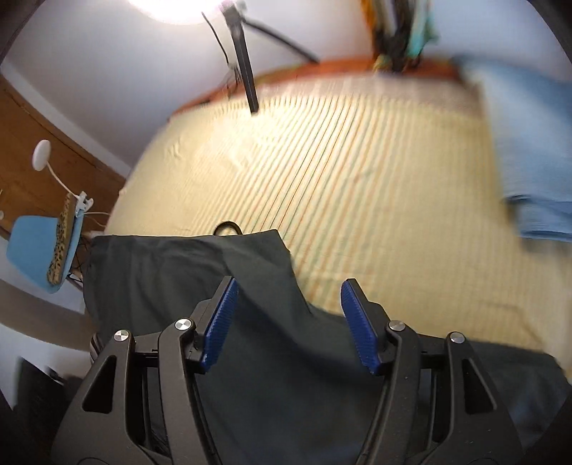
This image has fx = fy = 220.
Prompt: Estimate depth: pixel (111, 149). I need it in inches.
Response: 45.3 in

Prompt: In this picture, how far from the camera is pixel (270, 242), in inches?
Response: 7.7 in

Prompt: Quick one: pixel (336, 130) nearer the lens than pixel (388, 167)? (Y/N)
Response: N

